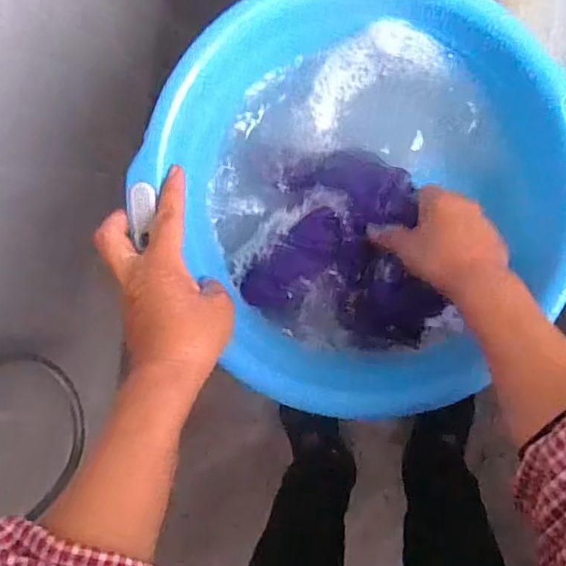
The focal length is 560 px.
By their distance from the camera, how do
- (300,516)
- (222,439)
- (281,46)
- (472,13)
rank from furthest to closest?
(222,439) → (300,516) → (281,46) → (472,13)

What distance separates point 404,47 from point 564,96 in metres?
0.13

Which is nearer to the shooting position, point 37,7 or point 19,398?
point 37,7

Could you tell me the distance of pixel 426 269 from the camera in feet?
1.32

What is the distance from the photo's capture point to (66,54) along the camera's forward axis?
2.331 ft

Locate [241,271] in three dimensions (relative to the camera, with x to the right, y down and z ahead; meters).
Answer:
(-0.034, -0.010, 0.488)

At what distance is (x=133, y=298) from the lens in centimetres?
38.0

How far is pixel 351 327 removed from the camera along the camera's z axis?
483 mm

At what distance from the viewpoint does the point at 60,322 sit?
0.80 metres

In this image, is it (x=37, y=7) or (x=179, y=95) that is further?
(x=37, y=7)

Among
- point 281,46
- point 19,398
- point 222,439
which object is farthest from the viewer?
point 222,439

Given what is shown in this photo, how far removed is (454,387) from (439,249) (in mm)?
106

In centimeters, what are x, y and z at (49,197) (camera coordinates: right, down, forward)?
(-28.7, -10.8, 73.6)

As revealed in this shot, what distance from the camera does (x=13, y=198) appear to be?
667 millimetres

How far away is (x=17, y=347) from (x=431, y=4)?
60.9 cm

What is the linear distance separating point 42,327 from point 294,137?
1.511 feet

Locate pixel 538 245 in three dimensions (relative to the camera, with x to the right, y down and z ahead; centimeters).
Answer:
(20.6, -3.0, 43.0)

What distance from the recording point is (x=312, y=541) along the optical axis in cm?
84.9

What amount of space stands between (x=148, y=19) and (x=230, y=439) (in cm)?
70.0

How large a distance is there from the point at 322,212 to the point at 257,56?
0.443ft

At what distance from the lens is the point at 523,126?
1.385 feet

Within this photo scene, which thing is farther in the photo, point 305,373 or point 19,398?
point 19,398

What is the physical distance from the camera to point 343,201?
1.554 ft
